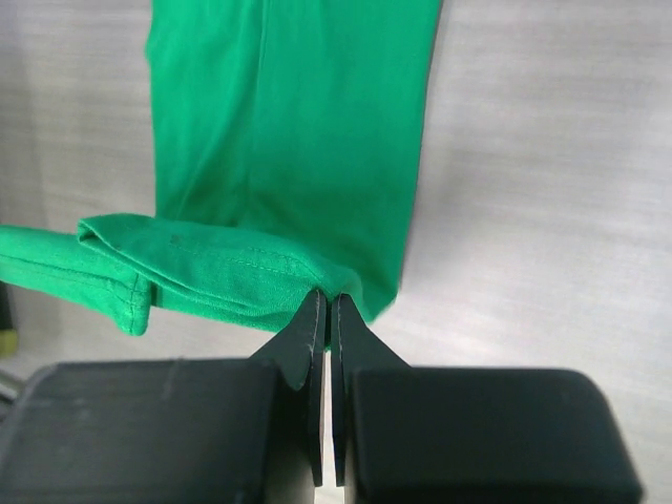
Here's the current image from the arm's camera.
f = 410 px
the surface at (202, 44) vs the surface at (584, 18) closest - the surface at (584, 18)
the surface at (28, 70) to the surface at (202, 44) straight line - 19 cm
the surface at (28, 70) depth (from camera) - 34 cm
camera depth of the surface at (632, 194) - 20 cm
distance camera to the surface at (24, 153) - 37 cm
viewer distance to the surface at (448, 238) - 24 cm
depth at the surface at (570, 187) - 21 cm
